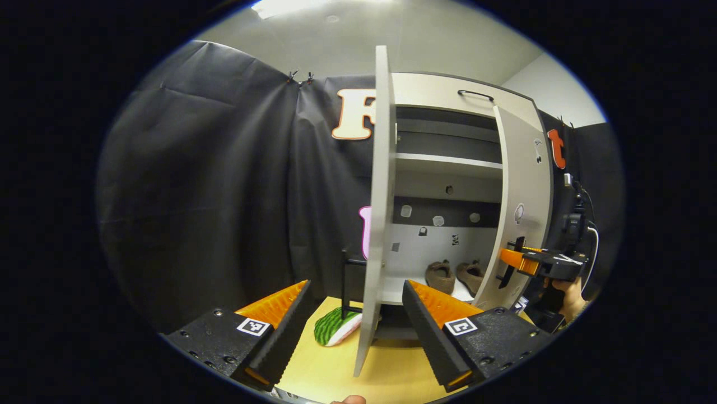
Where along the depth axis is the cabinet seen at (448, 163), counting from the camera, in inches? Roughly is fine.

16 inches

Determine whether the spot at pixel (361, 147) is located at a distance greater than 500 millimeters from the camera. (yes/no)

yes

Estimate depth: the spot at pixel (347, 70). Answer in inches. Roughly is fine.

26 inches

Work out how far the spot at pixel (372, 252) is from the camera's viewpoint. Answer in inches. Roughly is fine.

7 inches

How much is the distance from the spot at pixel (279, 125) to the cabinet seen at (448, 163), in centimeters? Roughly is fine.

62 centimeters

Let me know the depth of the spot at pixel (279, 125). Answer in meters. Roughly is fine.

0.60 meters

